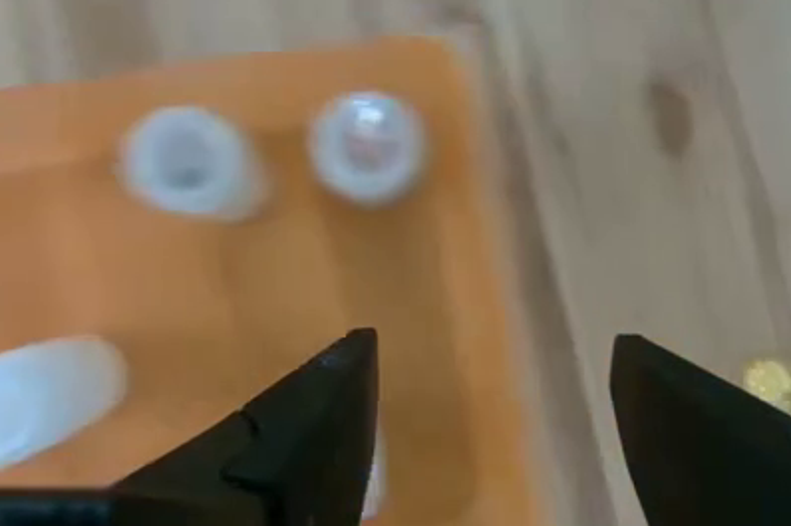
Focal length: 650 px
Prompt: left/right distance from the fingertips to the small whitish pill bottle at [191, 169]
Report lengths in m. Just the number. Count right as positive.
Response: -0.089

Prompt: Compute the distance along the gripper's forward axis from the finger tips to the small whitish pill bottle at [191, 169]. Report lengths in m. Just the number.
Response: 0.098

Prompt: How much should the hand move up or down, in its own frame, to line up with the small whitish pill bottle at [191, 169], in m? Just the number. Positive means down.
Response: -0.013

